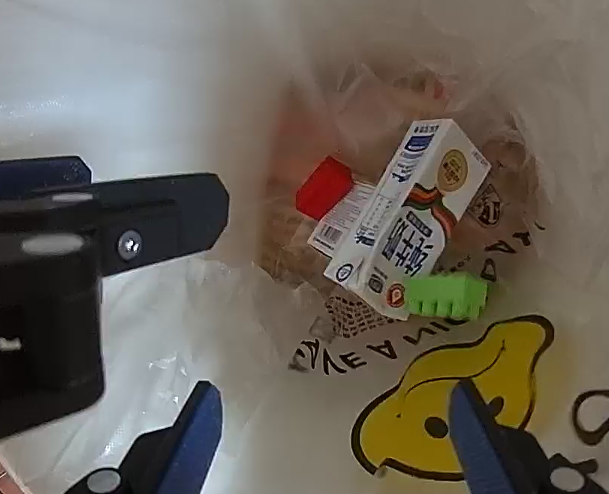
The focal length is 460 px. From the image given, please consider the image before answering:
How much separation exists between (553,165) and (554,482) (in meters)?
0.167

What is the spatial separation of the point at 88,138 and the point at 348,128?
0.168 meters

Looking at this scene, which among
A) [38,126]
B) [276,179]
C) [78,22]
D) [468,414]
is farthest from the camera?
[276,179]

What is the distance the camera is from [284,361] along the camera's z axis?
23.6 centimetres

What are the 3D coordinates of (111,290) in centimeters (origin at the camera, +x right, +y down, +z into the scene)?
(-8.9, 1.9, 19.8)

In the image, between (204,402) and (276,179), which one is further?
(276,179)

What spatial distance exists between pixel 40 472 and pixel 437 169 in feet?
0.845

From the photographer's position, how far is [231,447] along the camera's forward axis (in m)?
0.180

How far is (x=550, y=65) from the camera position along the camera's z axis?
0.140 metres

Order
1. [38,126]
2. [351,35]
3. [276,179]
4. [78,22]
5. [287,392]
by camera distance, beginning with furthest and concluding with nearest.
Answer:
[276,179], [287,392], [351,35], [38,126], [78,22]

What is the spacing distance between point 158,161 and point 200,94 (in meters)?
0.039

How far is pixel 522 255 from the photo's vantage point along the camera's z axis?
21.6 cm

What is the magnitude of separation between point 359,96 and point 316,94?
0.090ft

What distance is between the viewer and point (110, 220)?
87 mm

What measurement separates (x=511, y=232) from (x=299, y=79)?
143 mm

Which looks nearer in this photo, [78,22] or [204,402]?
[204,402]

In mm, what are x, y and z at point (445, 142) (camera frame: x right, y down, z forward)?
(85, -65, 268)

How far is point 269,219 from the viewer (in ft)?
0.967

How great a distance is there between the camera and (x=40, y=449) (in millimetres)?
142

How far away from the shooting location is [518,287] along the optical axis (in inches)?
7.99

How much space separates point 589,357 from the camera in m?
0.131

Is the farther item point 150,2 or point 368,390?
point 368,390

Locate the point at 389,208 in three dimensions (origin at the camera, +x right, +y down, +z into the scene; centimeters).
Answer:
(5.0, -2.3, 26.9)
